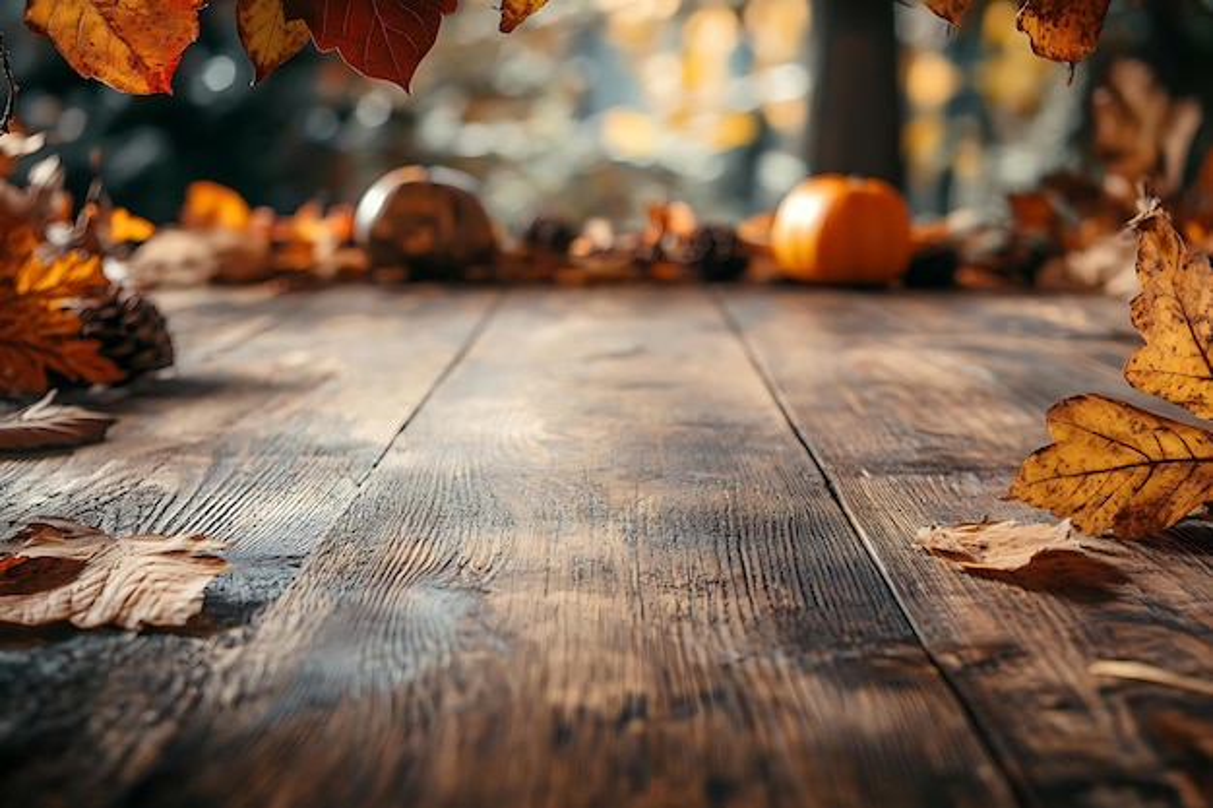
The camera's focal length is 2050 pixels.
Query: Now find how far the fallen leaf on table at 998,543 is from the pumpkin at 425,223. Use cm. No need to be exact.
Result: Approximately 89cm.
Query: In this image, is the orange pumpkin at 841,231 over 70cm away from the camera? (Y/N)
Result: Y
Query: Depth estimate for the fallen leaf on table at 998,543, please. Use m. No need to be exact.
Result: Its depth is about 0.69m.
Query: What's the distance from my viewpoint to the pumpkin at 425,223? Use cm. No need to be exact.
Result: 152cm, roughly.
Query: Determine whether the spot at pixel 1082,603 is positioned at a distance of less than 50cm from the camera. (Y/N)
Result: N
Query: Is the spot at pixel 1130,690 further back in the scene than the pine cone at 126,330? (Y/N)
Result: N
